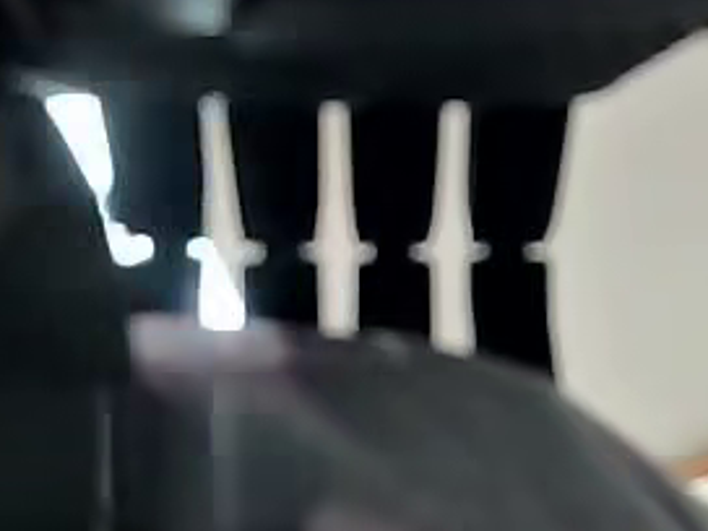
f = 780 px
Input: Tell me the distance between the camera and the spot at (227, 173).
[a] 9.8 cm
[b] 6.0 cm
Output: [a]
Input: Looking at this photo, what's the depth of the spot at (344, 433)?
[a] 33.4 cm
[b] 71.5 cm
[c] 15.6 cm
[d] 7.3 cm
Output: [d]
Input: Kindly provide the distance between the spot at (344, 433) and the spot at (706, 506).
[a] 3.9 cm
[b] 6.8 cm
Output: [a]
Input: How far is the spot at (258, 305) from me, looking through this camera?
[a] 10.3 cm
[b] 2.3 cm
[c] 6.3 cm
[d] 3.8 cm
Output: [a]
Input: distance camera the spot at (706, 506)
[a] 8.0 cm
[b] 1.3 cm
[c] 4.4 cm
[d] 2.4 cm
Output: [a]
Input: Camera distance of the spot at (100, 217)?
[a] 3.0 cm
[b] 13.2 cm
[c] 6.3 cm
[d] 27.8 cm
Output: [c]
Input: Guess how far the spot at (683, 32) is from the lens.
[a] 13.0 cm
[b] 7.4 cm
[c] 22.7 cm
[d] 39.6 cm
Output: [b]
